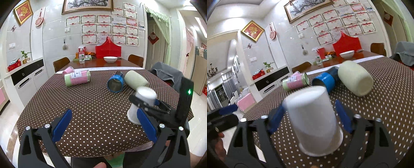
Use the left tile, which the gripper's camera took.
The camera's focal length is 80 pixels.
What's the camera depth reading for the blue can seen at column 115, row 84? Roughly is fine. Answer: Around 34 centimetres.
Depth reading at the pale green cylinder seen at column 136, row 80? Roughly is fine. Answer: Roughly 32 centimetres.
Depth comparison between the pink-and-green jar seen at column 77, row 78 and the pink cup seen at column 68, row 70: which is farther? Answer: The farther one is the pink cup.
Give me the depth of the spot at pixel column 59, row 141. Roughly is fine. Answer: Depth: 14 centimetres.
Quick one: how much further out is the spot at pixel column 135, row 30 than the spot at pixel column 125, row 68? Roughly is fine. Answer: 51 centimetres, approximately.
Distance of the spot at pixel column 123, row 110 from the lens? Roughly is fine. Answer: Close to 25 centimetres.
